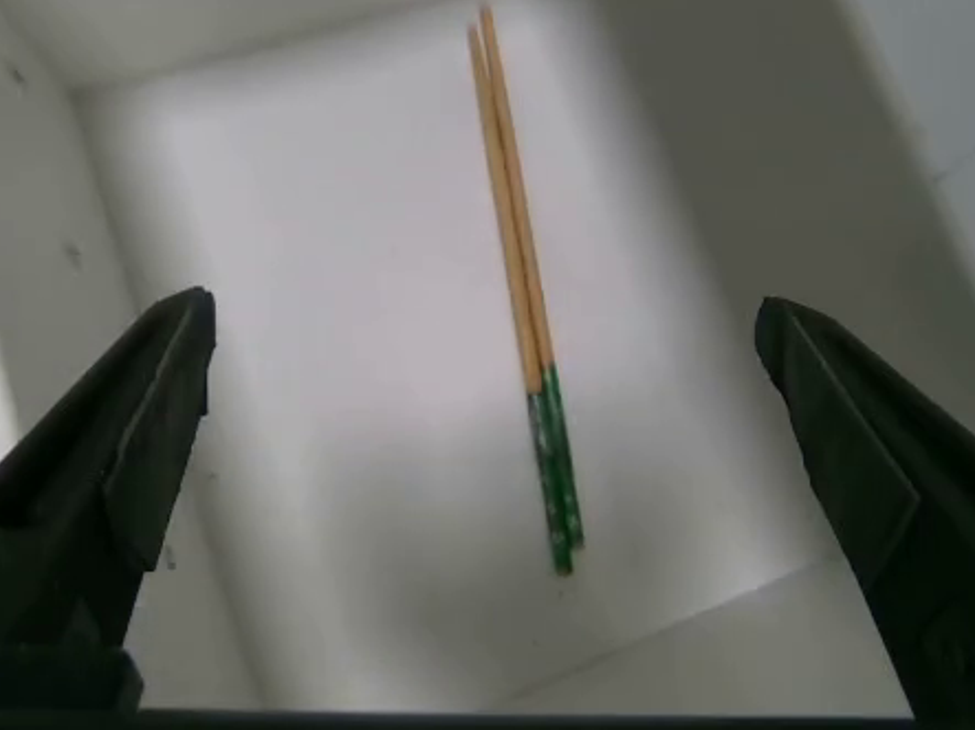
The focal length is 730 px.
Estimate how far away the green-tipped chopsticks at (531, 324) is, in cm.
31.8
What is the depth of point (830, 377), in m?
0.101
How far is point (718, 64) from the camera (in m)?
0.338
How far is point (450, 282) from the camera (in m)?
0.310
